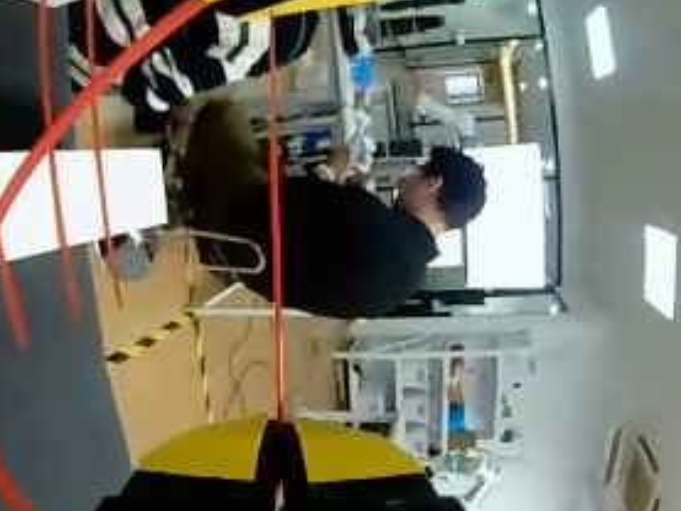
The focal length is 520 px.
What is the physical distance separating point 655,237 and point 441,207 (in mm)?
2822

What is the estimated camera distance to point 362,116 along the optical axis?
1.924 m

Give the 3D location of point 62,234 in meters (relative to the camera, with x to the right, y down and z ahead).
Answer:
(-0.169, -0.010, 0.284)

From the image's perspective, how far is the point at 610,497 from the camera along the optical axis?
3792 mm

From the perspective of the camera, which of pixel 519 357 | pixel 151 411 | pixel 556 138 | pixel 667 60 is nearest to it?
pixel 151 411

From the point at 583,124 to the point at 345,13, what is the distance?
154.57 inches

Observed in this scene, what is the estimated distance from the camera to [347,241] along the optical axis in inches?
49.27

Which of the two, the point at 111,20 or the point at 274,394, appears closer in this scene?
the point at 111,20

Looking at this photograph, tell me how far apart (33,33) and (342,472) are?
459mm

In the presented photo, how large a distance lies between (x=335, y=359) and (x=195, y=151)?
327.6 cm

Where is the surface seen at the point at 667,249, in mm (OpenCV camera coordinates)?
(2267, 24, 3073)

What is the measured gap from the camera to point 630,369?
374.6cm

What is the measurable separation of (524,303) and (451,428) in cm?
181.0

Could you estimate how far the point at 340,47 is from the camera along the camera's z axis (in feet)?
5.734

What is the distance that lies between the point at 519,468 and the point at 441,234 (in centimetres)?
421.5

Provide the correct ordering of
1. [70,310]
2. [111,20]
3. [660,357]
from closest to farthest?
[70,310] → [111,20] → [660,357]

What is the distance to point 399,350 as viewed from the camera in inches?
184.04

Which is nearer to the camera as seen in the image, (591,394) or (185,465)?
(185,465)

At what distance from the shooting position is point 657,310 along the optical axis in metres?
3.257

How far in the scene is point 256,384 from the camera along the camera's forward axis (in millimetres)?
2824

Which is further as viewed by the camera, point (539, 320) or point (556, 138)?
point (556, 138)

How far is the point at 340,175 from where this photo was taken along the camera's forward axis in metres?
1.536

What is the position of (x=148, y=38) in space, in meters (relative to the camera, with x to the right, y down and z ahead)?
(-0.044, -0.050, 0.107)
